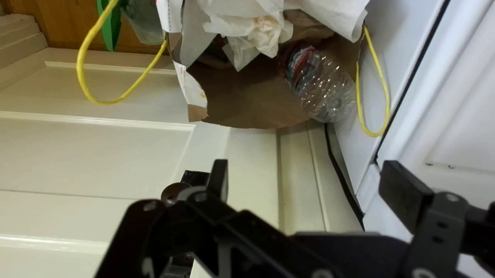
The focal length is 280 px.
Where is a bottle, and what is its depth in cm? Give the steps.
Pixel: (320, 82)
Opposite edges: (287, 47), (345, 115)
Size in pixels = √((345 - 287)² + (115 - 47)²) = 89 px
Real size ≈ 13.3 cm
Distance = focal length · real size / size in pixels = 280 · 13.3 / 89 = 41.8 cm
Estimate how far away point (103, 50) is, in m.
1.204
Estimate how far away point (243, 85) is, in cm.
47.4
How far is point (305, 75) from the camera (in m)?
0.432
